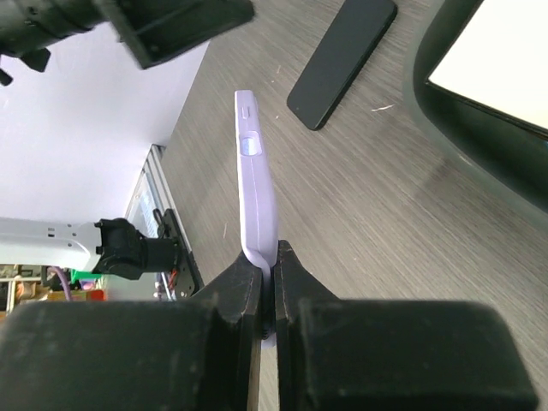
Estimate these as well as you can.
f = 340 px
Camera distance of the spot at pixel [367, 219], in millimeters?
317 mm
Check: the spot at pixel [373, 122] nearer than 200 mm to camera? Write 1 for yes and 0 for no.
0
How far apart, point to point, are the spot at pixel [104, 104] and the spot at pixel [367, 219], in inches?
24.5 in
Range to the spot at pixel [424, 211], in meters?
0.276 m
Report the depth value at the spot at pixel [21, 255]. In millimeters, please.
449 mm
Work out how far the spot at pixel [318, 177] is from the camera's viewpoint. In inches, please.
14.7 in
